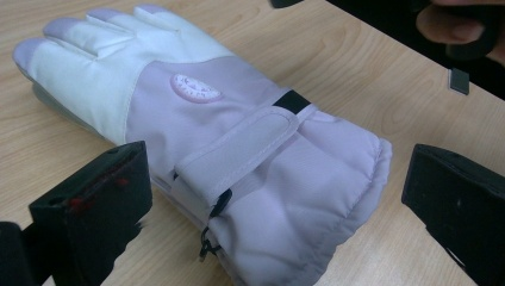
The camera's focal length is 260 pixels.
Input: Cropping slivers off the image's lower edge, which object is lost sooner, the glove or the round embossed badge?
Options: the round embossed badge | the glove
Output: the glove
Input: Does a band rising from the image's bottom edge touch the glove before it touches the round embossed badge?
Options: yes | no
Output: yes
